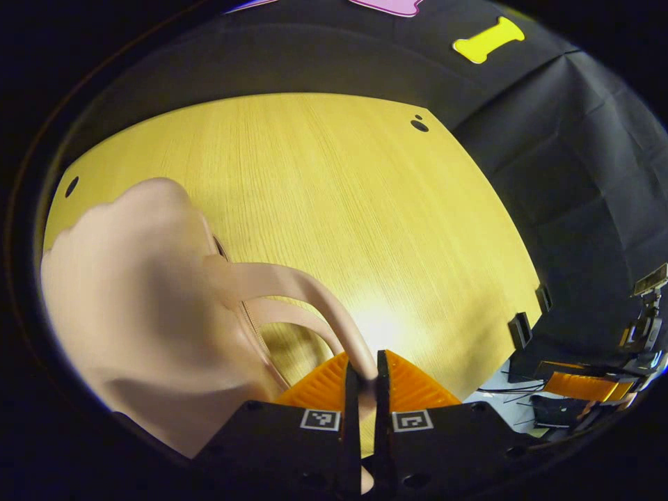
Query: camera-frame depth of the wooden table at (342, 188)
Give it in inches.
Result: 12.3
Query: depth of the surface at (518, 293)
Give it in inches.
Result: 14.1
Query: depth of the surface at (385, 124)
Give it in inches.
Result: 16.3
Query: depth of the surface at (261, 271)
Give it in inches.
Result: 5.3
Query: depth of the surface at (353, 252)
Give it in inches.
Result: 11.0
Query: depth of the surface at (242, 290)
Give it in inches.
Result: 5.3
